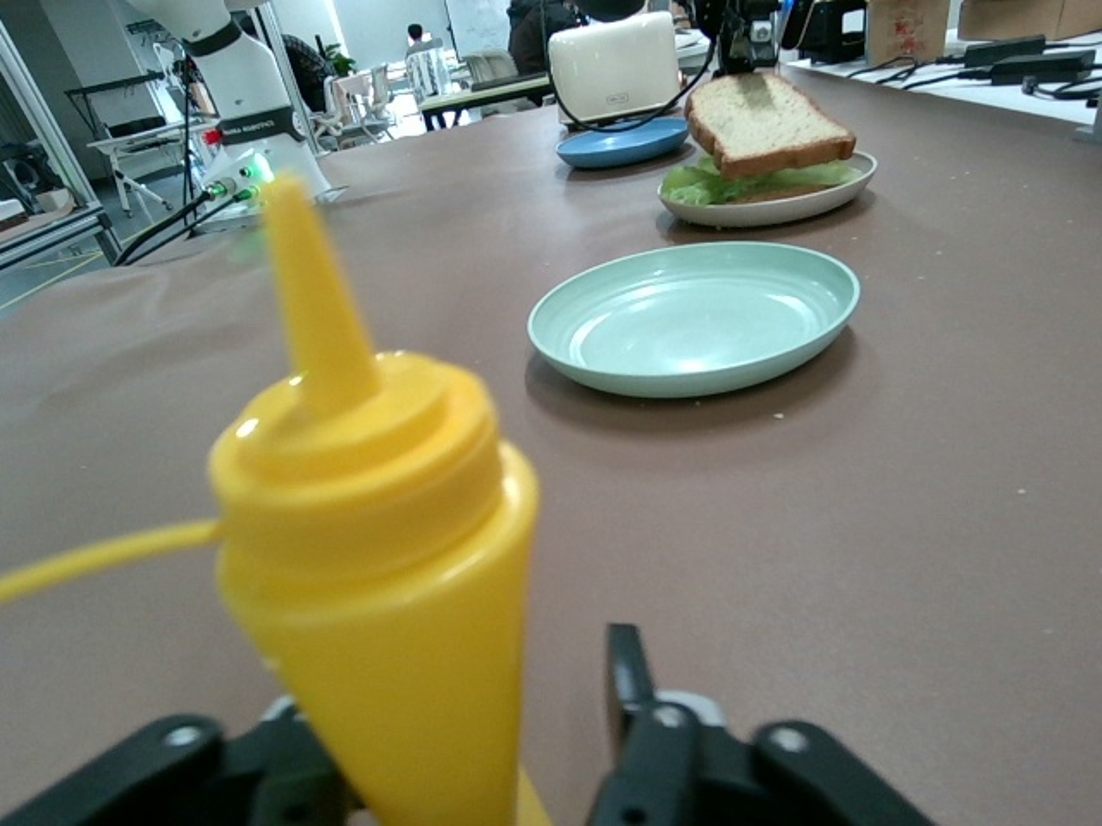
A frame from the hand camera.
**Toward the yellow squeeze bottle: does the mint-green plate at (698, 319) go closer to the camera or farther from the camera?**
closer

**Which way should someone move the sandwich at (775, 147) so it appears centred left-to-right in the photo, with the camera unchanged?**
left

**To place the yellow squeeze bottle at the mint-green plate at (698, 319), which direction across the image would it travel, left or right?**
right

